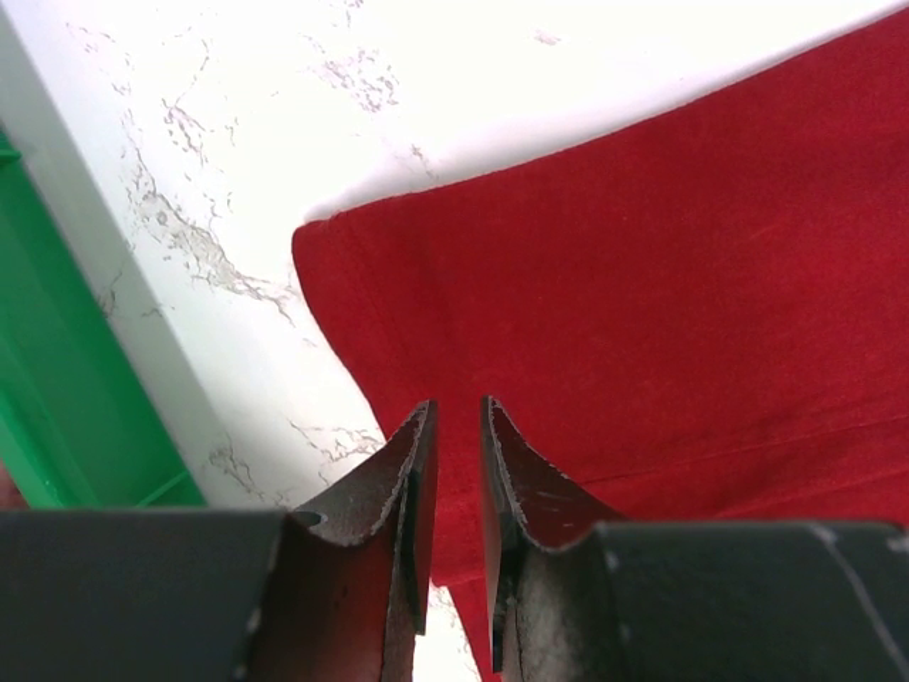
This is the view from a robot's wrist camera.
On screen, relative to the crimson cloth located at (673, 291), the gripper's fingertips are lower.
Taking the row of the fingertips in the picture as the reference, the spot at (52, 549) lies below it.
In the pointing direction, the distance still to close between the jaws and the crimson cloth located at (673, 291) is 1.6 in.
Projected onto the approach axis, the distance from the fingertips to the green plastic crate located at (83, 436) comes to 0.3 in.
